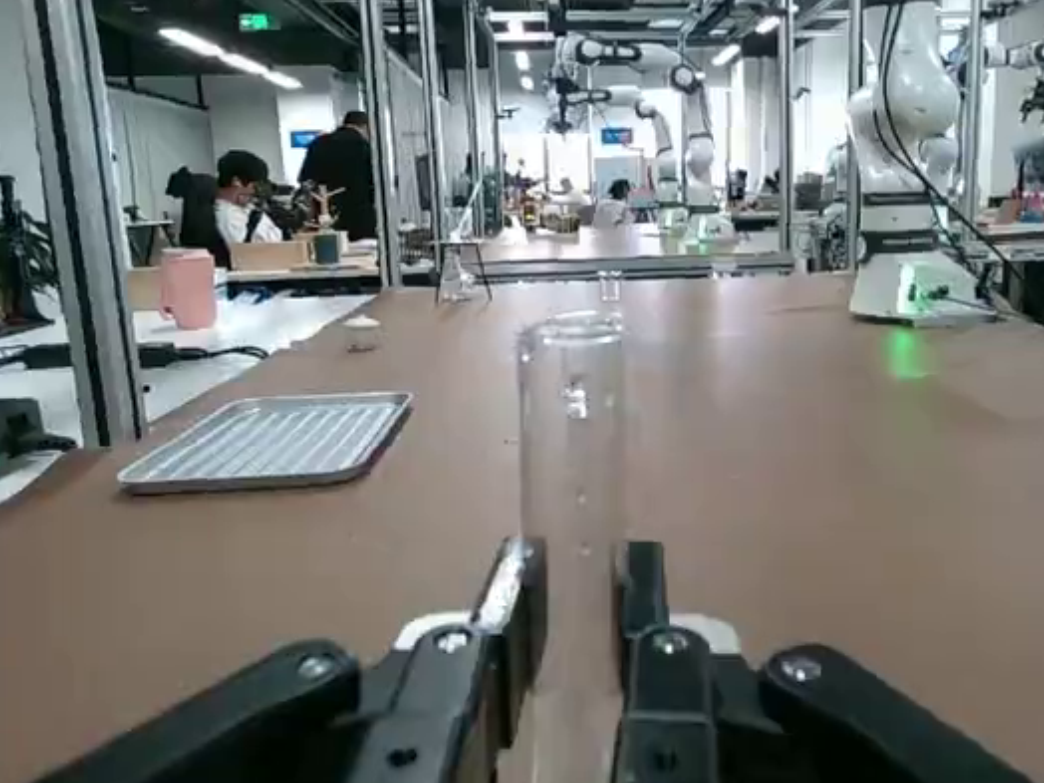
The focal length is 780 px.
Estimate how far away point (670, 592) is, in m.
0.435
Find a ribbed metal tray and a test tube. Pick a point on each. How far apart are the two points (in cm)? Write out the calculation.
Ribbed metal tray: at (283, 439), depth ~ 72.5 cm
Test tube: at (570, 353), depth ~ 13.8 cm
Offset in the image plane ~ 32.7 cm
Depth offset = 72.5 - 13.8 = 58.7 cm
Distance = sqrt(offset in the image plane**2 + depth offset**2) = sqrt(32.7**2 + 58.7**2) = 67.2 cm
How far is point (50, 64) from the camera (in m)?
0.660
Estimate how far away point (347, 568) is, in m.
0.475
